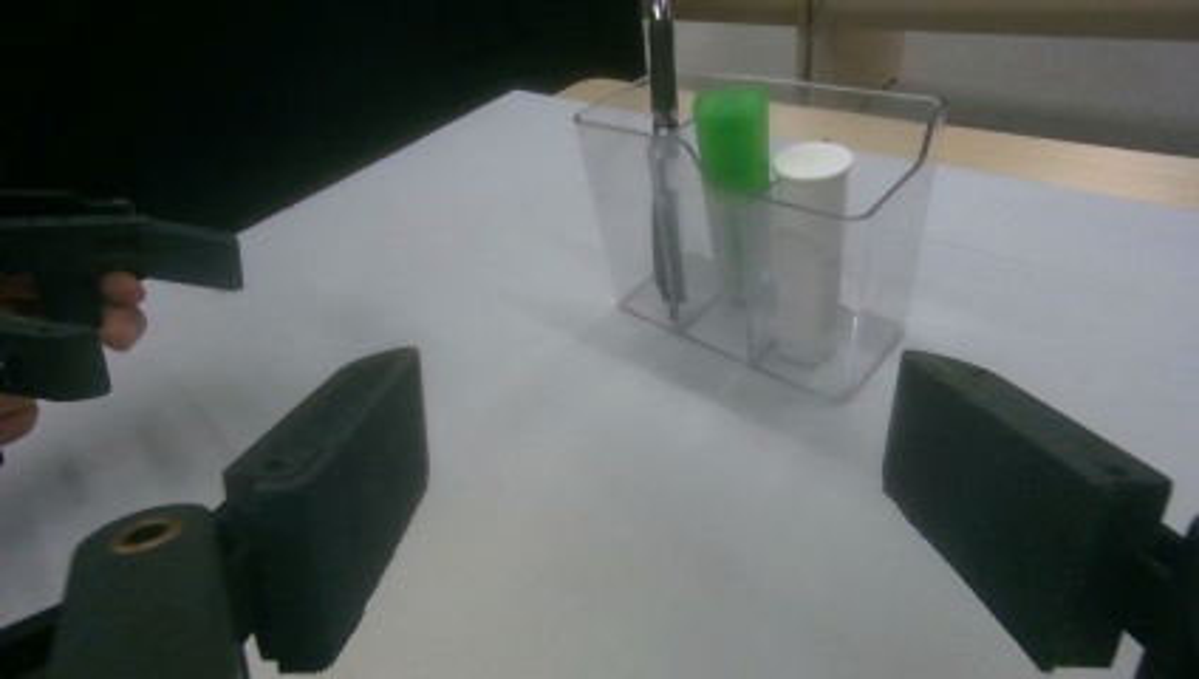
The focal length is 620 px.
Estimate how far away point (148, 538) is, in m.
0.061
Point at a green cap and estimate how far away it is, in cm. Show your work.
Location: (730, 106)
Edge pixels: (730, 89), (730, 188)
Size in the image = 188 − 89 = 99 px
Actual size ≈ 3.4 cm
Depth = focal length × actual size / size in the image = 620 × 3.4 / 99 = 21.3 cm
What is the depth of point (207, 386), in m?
0.332
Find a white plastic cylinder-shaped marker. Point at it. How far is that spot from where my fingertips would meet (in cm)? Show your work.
Where the fingertips would meet: pixel (646, 387), depth ≈ 11.2 cm
White plastic cylinder-shaped marker: pixel (813, 162), depth ≈ 21.1 cm
Forward = object depth − fingertip depth = 21.1 − 11.2 = 9.9 cm
Right of the fingertips ≈ 6.5 cm
Down from the fingertips ≈ -7.0 cm
Straight-line distance = √(forward² + right² + down²) = √(9.9² + 6.5² + (-7.0)²) = 13.8 cm
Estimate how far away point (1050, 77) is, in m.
1.869
